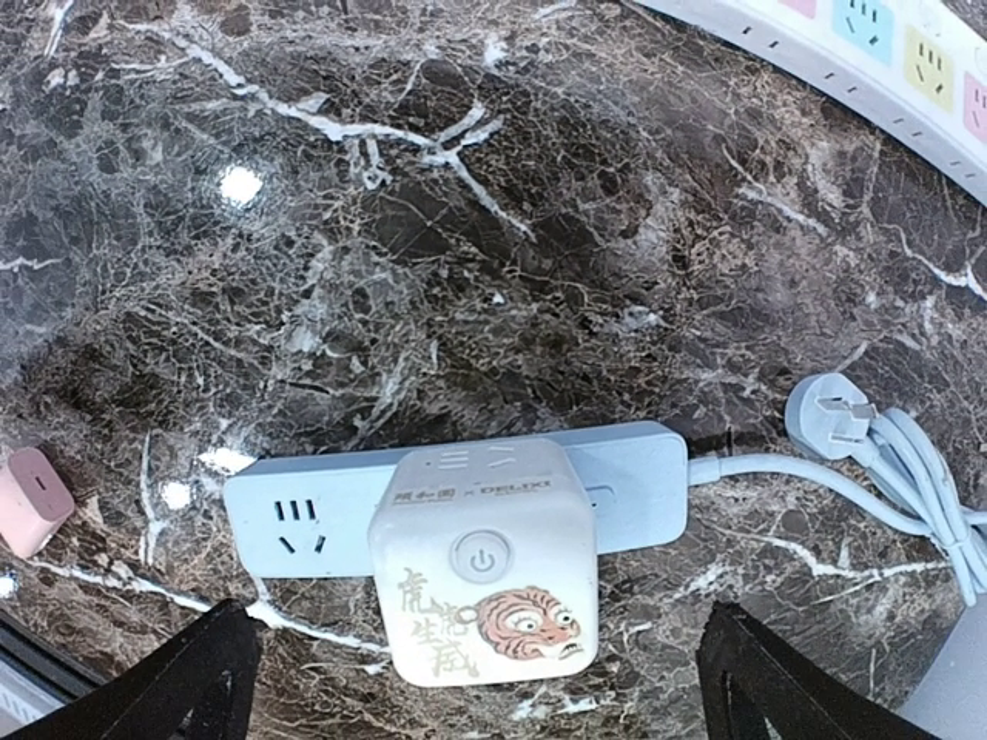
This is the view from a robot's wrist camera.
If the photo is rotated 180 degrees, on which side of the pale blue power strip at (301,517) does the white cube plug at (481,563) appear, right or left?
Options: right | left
left
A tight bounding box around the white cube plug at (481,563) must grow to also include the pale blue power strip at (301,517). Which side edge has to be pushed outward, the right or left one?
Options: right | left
left
